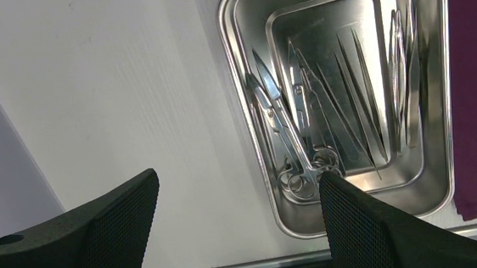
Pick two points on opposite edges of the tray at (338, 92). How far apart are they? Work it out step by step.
Actual size ~ 15.7 cm
Edges: (246, 119), (449, 62)
Size in pixels = sqrt((449 - 246)**2 + (119 - 62)**2) = 211 px
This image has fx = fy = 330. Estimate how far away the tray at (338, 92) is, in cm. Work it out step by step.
Depth = focal length * actual size / size in pixels = 330 * 15.7 / 211 = 24.6 cm
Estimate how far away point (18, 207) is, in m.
0.376
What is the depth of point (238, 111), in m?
0.313
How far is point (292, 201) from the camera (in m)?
0.345
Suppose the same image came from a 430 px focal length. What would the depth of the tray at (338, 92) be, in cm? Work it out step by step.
Depth = focal length * actual size / size in pixels = 430 * 15.7 / 211 = 32.0 cm
